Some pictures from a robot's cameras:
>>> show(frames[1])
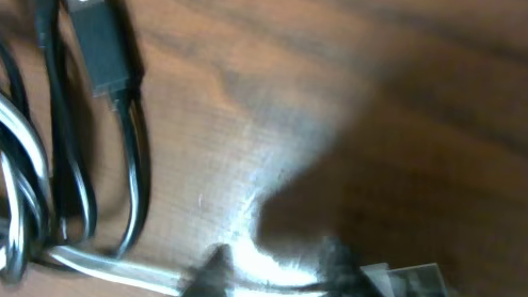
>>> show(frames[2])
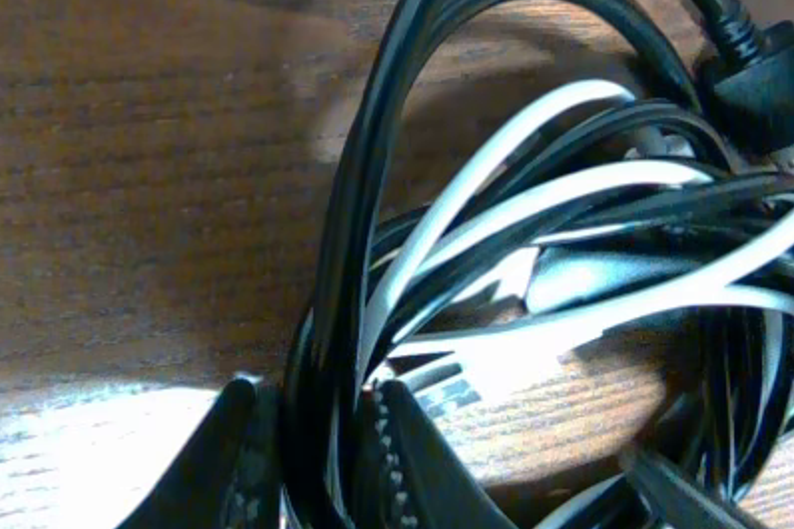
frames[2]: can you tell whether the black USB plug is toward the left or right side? Right.
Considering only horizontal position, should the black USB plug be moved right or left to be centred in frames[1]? Right.
